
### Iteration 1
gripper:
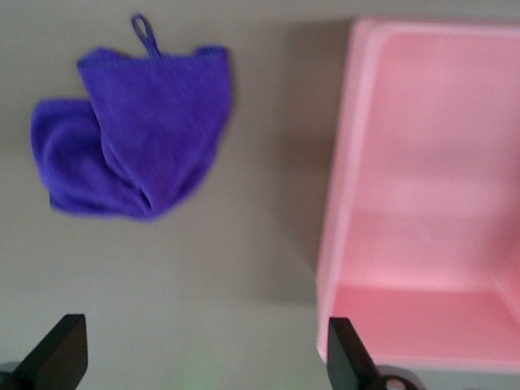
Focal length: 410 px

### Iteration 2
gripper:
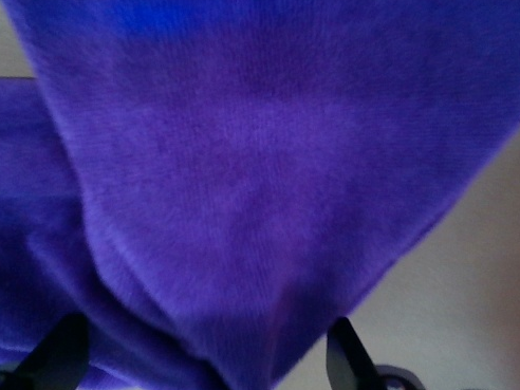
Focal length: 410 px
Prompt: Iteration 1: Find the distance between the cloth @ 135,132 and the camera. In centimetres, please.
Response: Roughly 36.6 centimeters

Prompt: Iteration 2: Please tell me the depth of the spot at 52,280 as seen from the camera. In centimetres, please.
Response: Roughly 13.0 centimeters

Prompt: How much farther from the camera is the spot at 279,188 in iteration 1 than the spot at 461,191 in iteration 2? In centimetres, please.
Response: 29.6 centimeters

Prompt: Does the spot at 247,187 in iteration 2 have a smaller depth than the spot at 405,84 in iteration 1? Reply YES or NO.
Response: YES

